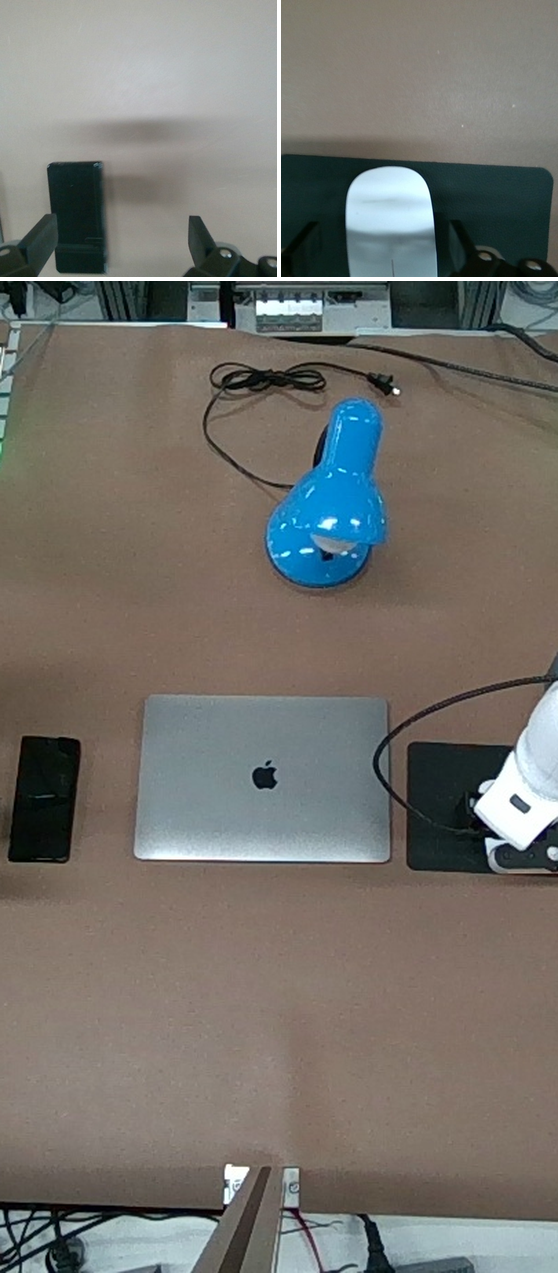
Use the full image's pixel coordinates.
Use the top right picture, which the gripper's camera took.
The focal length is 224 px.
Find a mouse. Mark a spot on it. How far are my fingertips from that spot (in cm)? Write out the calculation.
Where the fingertips would meet: pixel (385, 225), depth ≈ 16.4 cm
Mouse: pixel (389, 222), depth ≈ 15.4 cm
Ahead = object depth − fingertip depth = 15.4 − 16.4 = -1.0 cm
Right of the fingertips ≈ 0.3 cm
Down from the fingertips ≈ -0.6 cm
Straight-line distance = √(ahead² + right² + down²) = √((-1.0)² + 0.3² + (-0.6)²) = 1.2 cm
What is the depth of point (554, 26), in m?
0.155
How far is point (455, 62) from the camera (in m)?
0.157
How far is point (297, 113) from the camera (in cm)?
15.9
